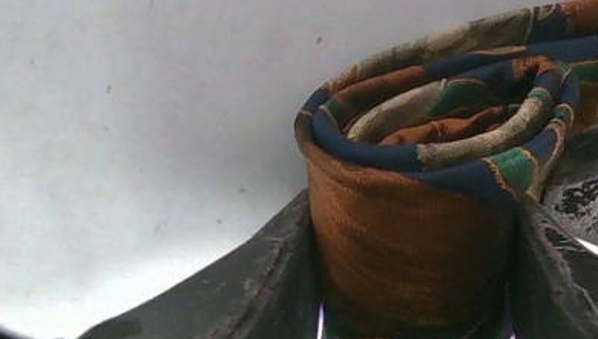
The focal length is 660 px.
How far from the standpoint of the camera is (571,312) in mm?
84

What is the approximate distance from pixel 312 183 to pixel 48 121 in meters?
0.052

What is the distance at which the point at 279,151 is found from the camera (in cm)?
15.3

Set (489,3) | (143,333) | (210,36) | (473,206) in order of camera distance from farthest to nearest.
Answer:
(489,3) → (210,36) → (473,206) → (143,333)

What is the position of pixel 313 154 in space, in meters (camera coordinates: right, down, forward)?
(0.003, -0.003, 0.118)

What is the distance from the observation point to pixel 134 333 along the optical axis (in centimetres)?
7.6

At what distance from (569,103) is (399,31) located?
0.045 m

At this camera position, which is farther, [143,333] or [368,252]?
[368,252]

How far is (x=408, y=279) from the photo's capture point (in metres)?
0.119

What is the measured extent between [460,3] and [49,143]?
0.096 meters

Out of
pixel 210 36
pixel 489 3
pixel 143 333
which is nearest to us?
pixel 143 333

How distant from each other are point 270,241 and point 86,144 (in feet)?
0.156

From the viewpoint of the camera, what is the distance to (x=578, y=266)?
93 mm

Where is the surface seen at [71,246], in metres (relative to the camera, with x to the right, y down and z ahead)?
(-0.044, 0.015, 0.144)

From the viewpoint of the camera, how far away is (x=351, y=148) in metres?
0.116

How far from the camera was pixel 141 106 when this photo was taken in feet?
0.460

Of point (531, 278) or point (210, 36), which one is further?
point (210, 36)

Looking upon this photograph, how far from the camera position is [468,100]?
138 mm

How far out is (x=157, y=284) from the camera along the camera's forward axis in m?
0.152

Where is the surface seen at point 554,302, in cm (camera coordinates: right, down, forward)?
(3.8, 2.0, 9.5)

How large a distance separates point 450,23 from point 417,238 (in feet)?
0.221

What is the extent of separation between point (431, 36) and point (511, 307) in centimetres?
6.7
